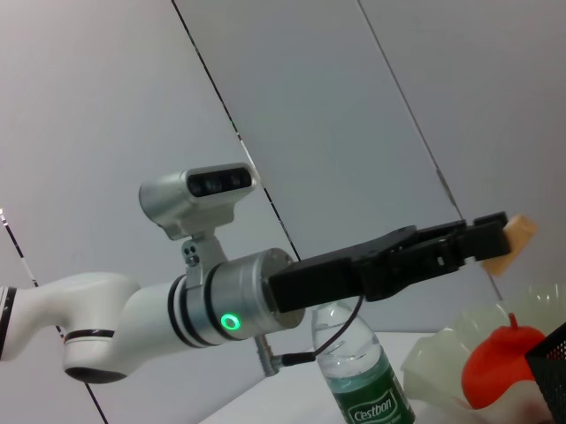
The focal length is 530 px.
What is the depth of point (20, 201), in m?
0.815
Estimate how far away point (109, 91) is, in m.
0.894
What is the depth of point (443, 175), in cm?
62.4
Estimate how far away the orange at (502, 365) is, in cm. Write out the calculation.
Actual size ≈ 8.4 cm
Edge pixels: (468, 400), (538, 330)
Size in pixels = sqrt((538 - 468)^2 + (400 - 330)^2) = 99 px
Depth = focal length * actual size / size in pixels = 530 * 8.4 / 99 = 45.0 cm
